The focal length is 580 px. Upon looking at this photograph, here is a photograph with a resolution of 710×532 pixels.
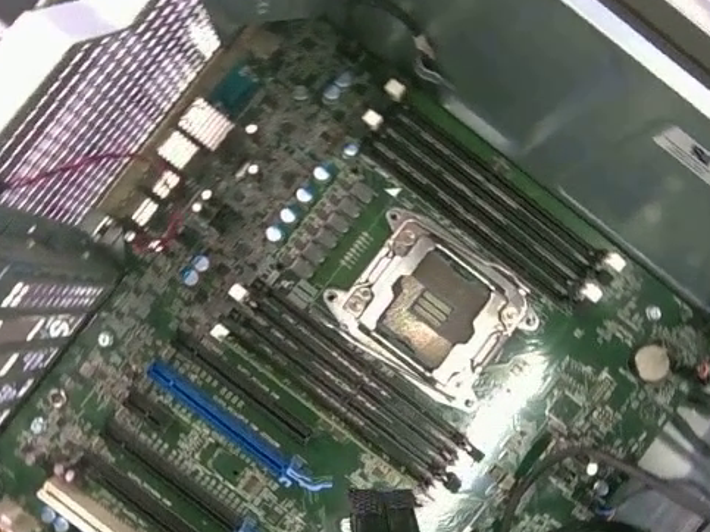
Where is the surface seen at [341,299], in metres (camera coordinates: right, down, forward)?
(-0.007, 0.018, 0.312)

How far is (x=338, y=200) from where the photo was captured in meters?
0.316

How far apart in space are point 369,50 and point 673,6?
0.583ft

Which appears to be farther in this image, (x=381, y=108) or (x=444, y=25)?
(x=381, y=108)

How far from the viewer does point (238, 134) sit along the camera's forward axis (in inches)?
12.50

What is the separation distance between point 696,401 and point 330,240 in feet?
0.757

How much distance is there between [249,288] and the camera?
0.300 metres

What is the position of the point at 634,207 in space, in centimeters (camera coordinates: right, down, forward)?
(13.3, -2.8, 27.7)

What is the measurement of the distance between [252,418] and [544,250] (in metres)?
0.184

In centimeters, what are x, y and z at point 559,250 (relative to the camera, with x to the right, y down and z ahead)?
(11.2, -0.8, 31.7)

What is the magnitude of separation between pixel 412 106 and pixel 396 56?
2.7cm

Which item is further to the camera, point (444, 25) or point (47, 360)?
point (47, 360)

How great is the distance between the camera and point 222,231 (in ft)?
1.032

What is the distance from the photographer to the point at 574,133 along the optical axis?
25.5 cm

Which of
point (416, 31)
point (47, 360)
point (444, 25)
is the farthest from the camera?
point (47, 360)

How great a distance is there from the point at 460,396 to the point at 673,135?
0.164 m

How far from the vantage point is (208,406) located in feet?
0.978

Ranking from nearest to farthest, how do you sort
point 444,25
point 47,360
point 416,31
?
point 444,25, point 416,31, point 47,360

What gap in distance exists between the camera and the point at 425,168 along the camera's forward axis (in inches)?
12.51

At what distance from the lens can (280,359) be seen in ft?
1.018

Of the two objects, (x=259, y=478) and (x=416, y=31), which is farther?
(x=259, y=478)

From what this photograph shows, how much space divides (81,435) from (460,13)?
0.278 m

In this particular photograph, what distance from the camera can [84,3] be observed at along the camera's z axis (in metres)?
0.181
